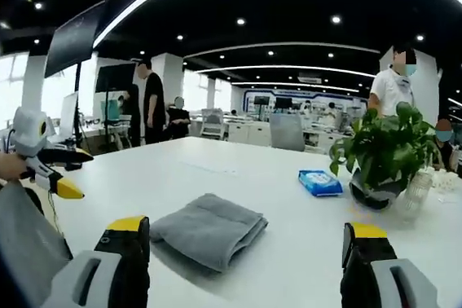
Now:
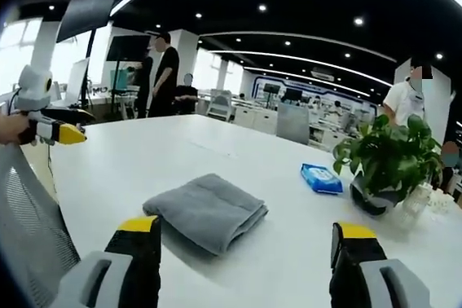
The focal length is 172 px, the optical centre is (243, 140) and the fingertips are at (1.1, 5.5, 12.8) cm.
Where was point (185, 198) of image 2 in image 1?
[185, 220]
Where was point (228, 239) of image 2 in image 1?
[229, 254]
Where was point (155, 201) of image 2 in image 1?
[156, 227]
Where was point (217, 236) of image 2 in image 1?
[218, 252]
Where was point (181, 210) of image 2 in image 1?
[181, 232]
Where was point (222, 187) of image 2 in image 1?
[219, 205]
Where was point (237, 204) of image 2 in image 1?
[236, 219]
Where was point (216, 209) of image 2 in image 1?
[215, 226]
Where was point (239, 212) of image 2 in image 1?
[238, 227]
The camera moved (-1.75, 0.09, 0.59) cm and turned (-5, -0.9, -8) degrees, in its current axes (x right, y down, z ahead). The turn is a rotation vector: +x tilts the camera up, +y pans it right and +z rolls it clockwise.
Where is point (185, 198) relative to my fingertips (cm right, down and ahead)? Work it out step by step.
Same point in image 1: (185, 220)
Lens distortion: too large to triangulate
Depth by eye ≈ 28.6 cm
Right of the camera ≈ -10.5 cm
Down from the camera ≈ 10.5 cm
Offset = (right, down, depth) - fingertips = (-10.5, 10.5, 28.6) - (1.1, 5.5, 12.8) = (-11.6, 5.0, 15.8) cm
If I closed now, would that point be between the fingertips? no
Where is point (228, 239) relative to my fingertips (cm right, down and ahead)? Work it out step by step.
Same point in image 1: (229, 254)
Lens distortion: too large to triangulate
Depth by eye ≈ 21.1 cm
Right of the camera ≈ -2.1 cm
Down from the camera ≈ 13.7 cm
Offset = (right, down, depth) - fingertips = (-2.1, 13.7, 21.1) - (1.1, 5.5, 12.8) = (-3.2, 8.2, 8.3) cm
If I closed now, would that point be between the fingertips? no
